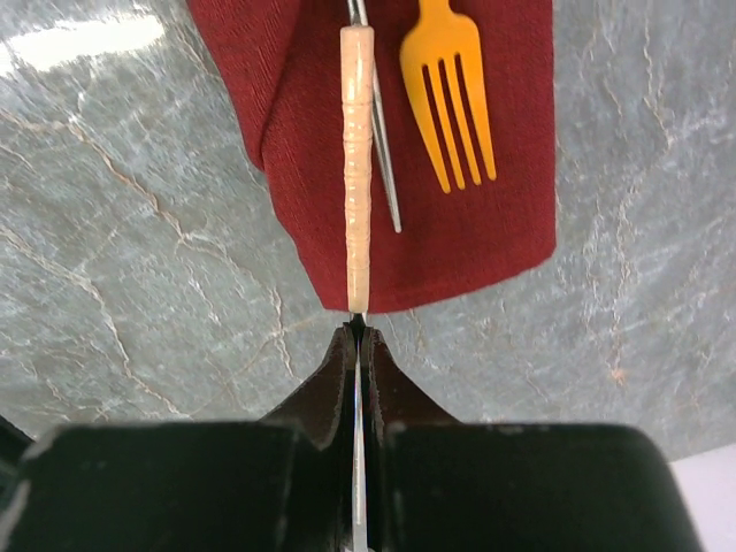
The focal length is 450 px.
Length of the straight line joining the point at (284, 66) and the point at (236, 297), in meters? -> 0.11
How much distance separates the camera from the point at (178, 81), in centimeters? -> 13
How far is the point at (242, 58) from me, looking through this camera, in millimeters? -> 109
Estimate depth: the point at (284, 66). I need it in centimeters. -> 11
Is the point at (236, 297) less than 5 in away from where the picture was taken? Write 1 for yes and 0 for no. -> 0
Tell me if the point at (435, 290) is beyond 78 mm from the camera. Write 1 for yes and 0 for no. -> 1
